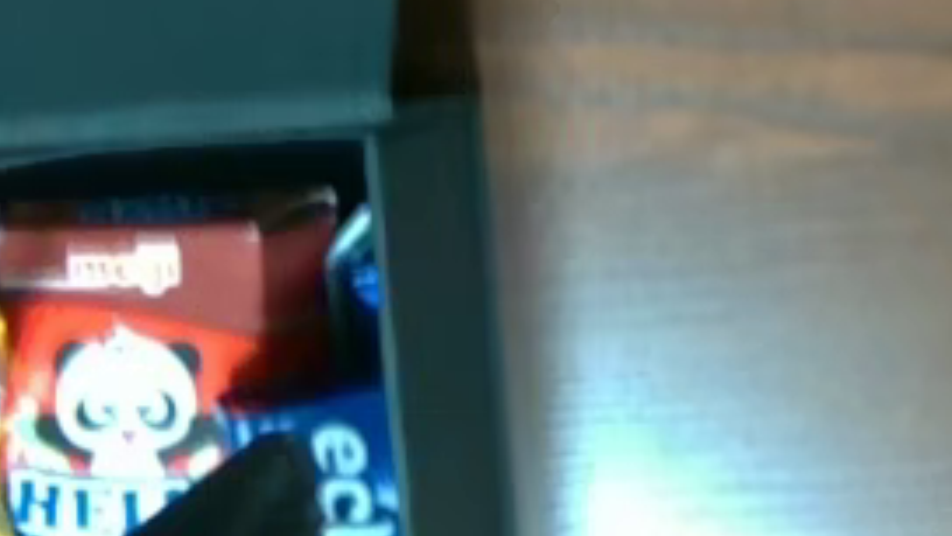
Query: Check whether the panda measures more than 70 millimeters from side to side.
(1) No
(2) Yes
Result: (1)
